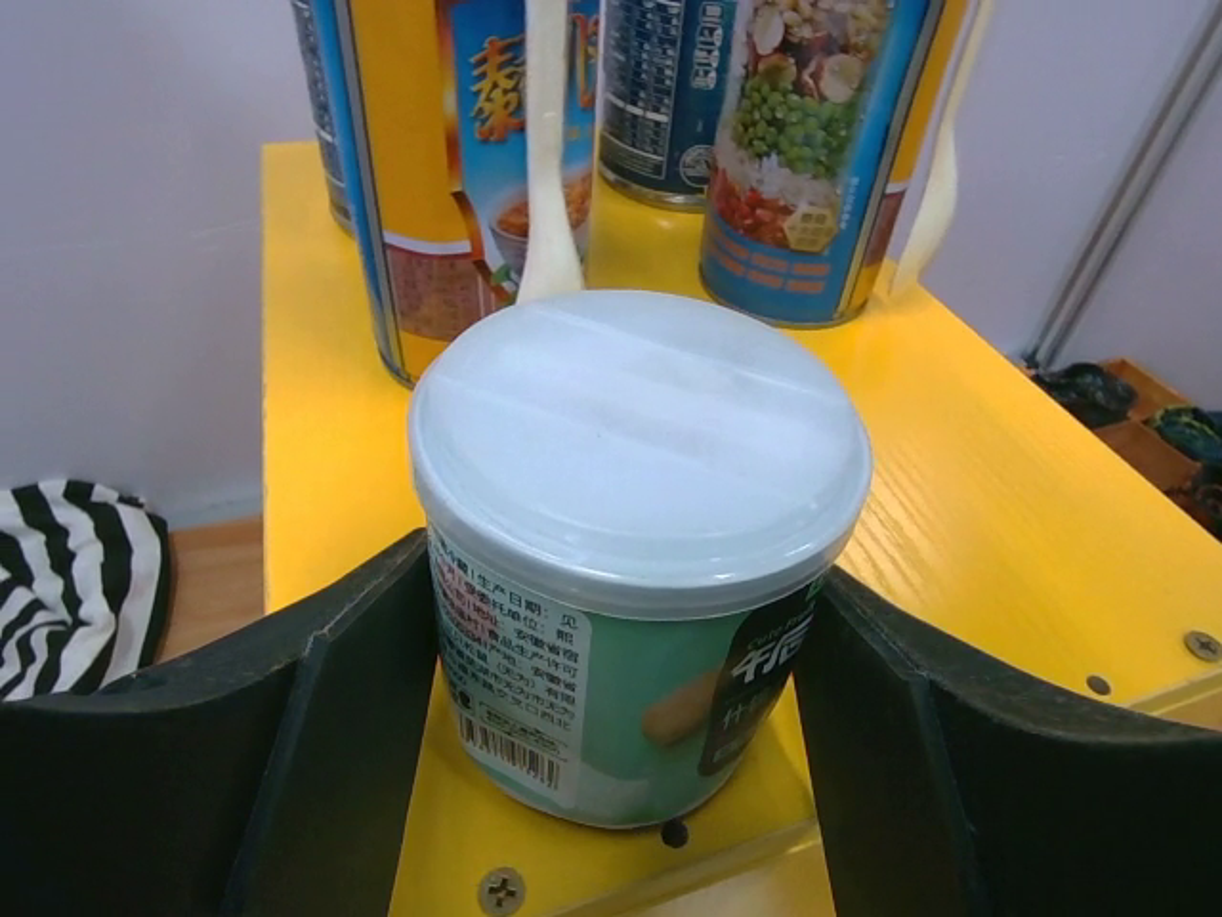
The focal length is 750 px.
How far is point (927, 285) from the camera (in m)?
0.794
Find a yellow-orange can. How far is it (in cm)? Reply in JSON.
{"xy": [434, 67], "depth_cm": 15.5}
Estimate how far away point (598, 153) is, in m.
0.333
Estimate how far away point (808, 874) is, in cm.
13.9
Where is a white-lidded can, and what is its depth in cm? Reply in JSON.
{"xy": [642, 463], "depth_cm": 9.7}
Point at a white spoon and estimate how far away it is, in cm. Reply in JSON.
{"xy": [554, 266], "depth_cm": 18.7}
